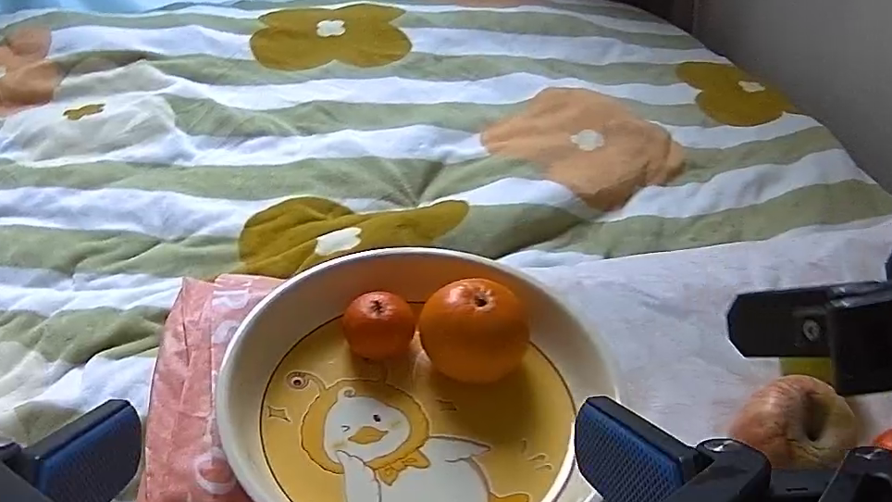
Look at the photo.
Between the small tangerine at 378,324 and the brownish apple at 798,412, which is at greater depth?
the small tangerine

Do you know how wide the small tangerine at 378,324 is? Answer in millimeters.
39 mm

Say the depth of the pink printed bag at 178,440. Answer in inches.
12.6 in

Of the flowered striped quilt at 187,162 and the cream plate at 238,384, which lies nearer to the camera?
the cream plate

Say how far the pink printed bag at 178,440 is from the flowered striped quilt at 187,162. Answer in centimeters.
60.0 cm

